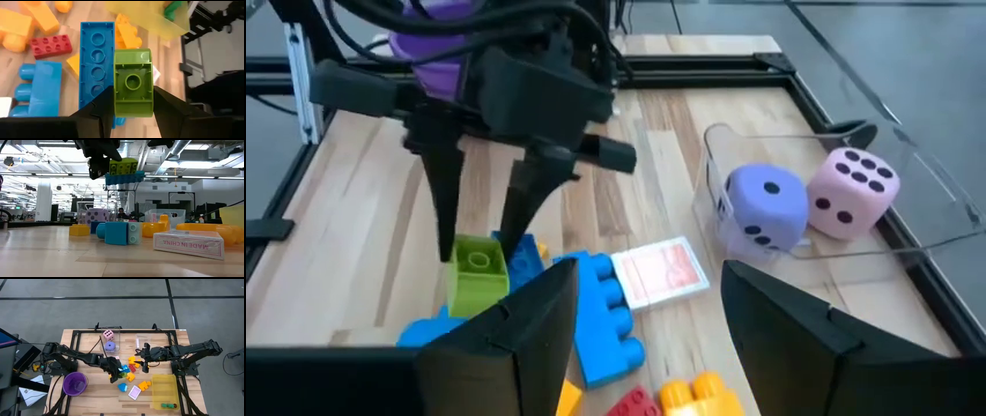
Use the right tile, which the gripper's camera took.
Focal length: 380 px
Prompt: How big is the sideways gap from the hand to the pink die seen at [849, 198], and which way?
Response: right: 24.9 centimetres

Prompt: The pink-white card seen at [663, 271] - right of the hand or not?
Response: yes

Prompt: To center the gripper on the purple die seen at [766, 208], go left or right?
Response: right

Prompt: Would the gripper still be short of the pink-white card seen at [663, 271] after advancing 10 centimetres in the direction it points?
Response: yes

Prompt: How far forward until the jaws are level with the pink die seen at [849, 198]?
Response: ~29.9 centimetres

